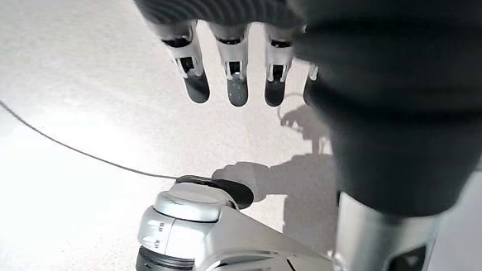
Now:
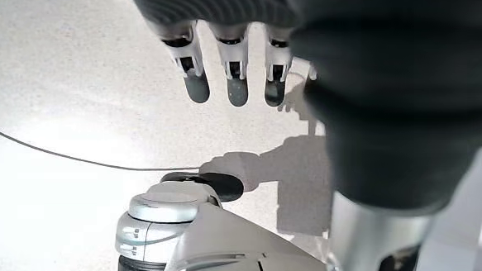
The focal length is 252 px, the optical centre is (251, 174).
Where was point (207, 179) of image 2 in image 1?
[220, 186]
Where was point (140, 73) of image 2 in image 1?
[168, 78]
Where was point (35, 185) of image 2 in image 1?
[56, 174]
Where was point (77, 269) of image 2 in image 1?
[83, 261]
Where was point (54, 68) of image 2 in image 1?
[89, 66]
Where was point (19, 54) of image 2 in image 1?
[58, 49]
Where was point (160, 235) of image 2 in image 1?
[183, 232]
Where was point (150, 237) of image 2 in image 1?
[173, 232]
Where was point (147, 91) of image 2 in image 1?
[173, 96]
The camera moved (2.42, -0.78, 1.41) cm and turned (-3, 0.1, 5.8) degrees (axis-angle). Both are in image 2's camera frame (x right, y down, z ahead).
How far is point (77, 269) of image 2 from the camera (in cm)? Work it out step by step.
Match in image 1: (83, 261)
Lens distortion: small
Corrected for the turn = (83, 261) rotated by (3, -0.1, -5.8) degrees = (94, 263)
Disparity in x = 94 − 77 = 17 px
Pixels from centre = 94 − 251 = -157 px
Depth = (focal length × move right − pixels from centre × move ahead) ÷ disparity = (252 × 2.42 − (-157) × 1.41) ÷ 17 = (609.84 − (-221.37)) ÷ 17 = 831.21 ÷ 17 = 48.9 cm
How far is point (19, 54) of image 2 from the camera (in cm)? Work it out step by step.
Match in image 1: (58, 49)
Lens distortion: small
Corrected for the turn = (58, 49) rotated by (3, -0.1, -5.8) degrees = (40, 53)
Disparity in x = 40 − 19 = 21 px
Pixels from centre = 40 − 251 = -211 px
Depth = (focal length × move right − pixels from centre × move ahead) ÷ disparity = (252 × 2.42 − (-211) × 1.41) ÷ 21 = (609.84 − (-297.51)) ÷ 21 = 907.35 ÷ 21 = 43.2 cm
